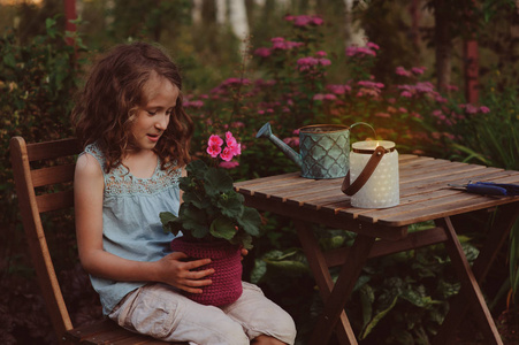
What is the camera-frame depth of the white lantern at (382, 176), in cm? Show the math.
Opposite edges: (374, 140), (374, 208)
Physical span across the view ≈ 20.8 cm
Span in the image = 208 - 140 = 68 px
Focal length ≈ 680 px
Depth = focal length × physical span / span in the image = 680 × 20.8 / 68 = 208.0 cm
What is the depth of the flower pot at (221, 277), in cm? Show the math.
Opposite edges: (170, 249), (241, 249)
Physical span across the view ≈ 21.0 cm
Span in the image = 241 - 170 = 71 px
Depth = focal length × physical span / span in the image = 680 × 21.0 / 71 = 201.1 cm
